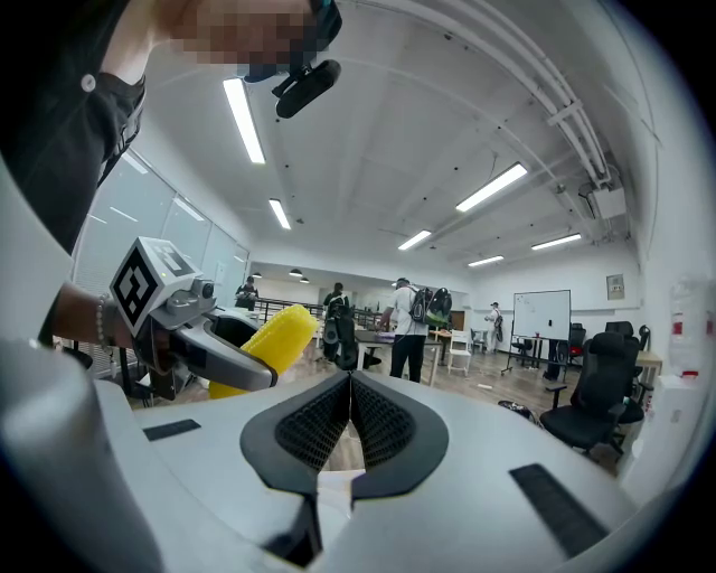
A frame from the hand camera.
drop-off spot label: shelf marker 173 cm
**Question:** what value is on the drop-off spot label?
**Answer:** the label says 173 cm.

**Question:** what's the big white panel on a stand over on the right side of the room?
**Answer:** it's a whiteboard in a dark frame.

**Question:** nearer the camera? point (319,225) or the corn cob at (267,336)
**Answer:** The corn cob at (267,336)

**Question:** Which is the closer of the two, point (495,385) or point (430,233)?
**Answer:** Point (495,385)

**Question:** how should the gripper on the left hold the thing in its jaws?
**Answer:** grip it gently but firmly around the middle so it doesn't slip out or get squashed.

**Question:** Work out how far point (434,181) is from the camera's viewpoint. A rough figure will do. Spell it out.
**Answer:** Two hundred sixty-six centimetres

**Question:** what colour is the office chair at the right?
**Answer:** black

